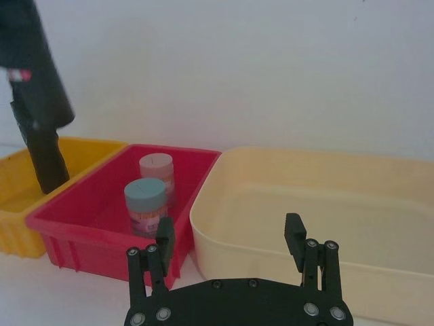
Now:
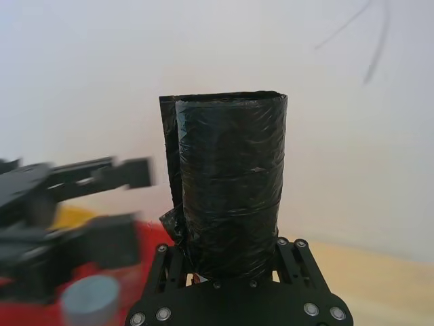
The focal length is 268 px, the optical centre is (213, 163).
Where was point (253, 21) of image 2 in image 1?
out of view
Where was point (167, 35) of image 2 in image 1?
out of view
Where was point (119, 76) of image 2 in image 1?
[105, 30]
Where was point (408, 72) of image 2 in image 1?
[364, 10]
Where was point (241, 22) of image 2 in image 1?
out of view
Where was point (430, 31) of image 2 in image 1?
out of view
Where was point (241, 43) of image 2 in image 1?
out of view
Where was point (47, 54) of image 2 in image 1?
hidden
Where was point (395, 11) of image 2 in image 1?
out of view
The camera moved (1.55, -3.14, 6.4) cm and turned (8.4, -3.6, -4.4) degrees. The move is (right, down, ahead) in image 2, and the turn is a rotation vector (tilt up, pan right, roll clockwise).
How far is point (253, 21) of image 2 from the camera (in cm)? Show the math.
In image 1: out of view, so can't triangulate
Estimated depth ≈ 33.8 cm
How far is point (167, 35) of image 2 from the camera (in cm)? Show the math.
In image 1: out of view, so can't triangulate
Estimated depth ≈ 39.5 cm
